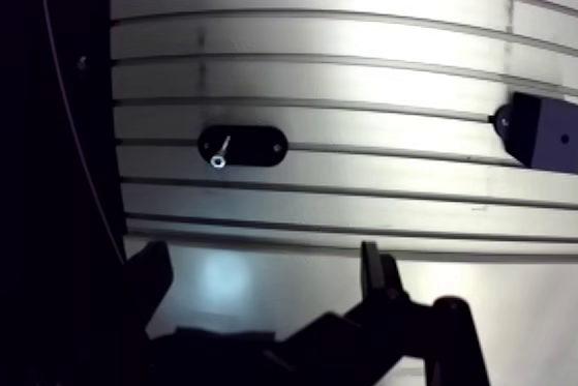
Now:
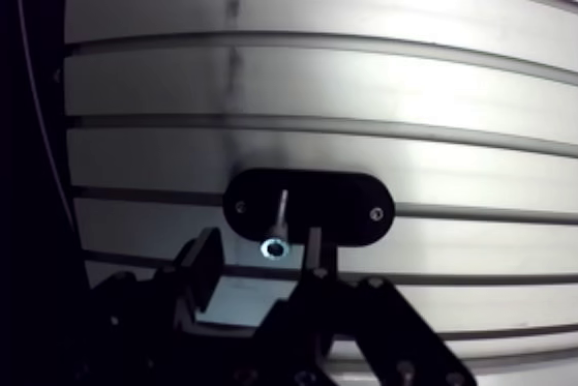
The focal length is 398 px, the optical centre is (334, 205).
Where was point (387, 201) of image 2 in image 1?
[283, 141]
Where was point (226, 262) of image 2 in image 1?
[198, 177]
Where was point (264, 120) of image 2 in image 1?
[219, 99]
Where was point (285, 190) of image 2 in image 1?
[229, 136]
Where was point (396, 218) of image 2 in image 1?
[289, 151]
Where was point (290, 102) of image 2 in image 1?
[232, 90]
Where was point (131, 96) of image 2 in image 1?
[150, 88]
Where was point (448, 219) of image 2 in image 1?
[324, 152]
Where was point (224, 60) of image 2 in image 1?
[197, 69]
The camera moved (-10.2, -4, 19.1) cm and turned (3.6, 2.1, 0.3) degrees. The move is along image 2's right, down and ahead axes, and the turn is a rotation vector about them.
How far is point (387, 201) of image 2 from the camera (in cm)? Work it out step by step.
Match in image 1: (283, 141)
Lens distortion: small
With the camera's turn undone = (283, 141) rotated by (-3.6, -2.1, -0.3) degrees = (268, 166)
Disparity in x = 268 − 387 = -119 px
Pixels from centre = 268 − 334 = -66 px
Depth = (focal length × move right − pixels from centre × move ahead) / disparity = (398 × (-10.2) − (-66) × 19.1) / (-119) = (-4059.6 − (-1260.6)) / (-119) = -2799 / (-119) = 23.5 cm
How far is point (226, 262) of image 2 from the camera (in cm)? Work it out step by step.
Match in image 1: (198, 177)
Lens distortion: small
With the camera's turn undone = (198, 177) rotated by (-3.6, -2.1, -0.3) degrees = (182, 203)
Disparity in y = 203 − 262 = -59 px
Pixels from centre = 203 − 205 = -2 px
Depth = (focal length × move down − pixels from centre × move ahead) / disparity = (398 × (-4) − (-2) × 19.1) / (-59) = (-1592 − (-38.2)) / (-59) = -1553.8 / (-59) = 26.3 cm
